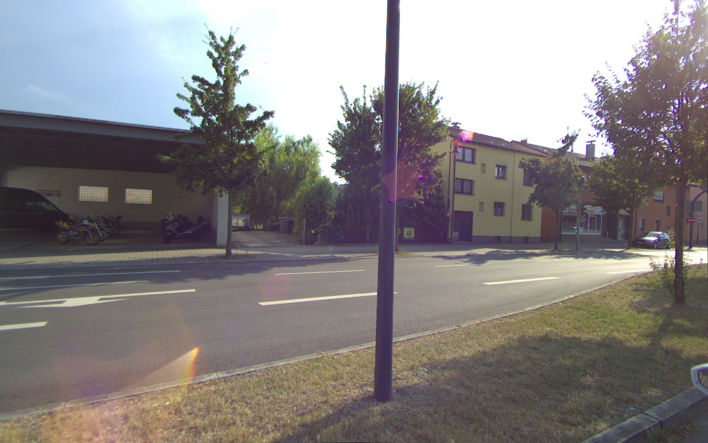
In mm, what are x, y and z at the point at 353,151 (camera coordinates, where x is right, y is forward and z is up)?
(-132, 16380, 3143)

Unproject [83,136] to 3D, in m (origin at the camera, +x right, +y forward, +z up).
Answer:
(-13.42, 17.82, 4.13)

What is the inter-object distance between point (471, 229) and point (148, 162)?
78.3ft

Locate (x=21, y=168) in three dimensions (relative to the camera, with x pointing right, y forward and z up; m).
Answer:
(-26.53, 28.70, 4.23)

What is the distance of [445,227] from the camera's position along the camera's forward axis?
2546 centimetres

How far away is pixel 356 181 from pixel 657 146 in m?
12.2

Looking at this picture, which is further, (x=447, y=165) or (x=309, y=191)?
(x=447, y=165)

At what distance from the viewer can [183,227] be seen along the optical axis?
61.7 feet

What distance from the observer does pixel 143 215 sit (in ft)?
106

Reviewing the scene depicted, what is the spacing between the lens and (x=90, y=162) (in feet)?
90.6

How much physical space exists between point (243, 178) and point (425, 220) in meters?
14.0

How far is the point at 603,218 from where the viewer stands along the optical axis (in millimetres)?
38291

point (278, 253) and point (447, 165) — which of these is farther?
point (447, 165)

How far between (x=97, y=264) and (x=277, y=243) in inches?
333

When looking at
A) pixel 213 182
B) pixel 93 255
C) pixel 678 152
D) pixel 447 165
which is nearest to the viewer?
pixel 678 152

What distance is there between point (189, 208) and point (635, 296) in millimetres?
34225

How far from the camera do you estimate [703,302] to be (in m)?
6.50

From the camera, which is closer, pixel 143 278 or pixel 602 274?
pixel 143 278

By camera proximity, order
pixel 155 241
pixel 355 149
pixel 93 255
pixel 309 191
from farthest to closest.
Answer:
1. pixel 309 191
2. pixel 155 241
3. pixel 355 149
4. pixel 93 255

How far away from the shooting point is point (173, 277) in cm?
907

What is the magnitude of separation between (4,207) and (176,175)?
16041 millimetres

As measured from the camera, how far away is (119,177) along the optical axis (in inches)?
1241

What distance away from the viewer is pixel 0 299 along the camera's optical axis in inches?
247
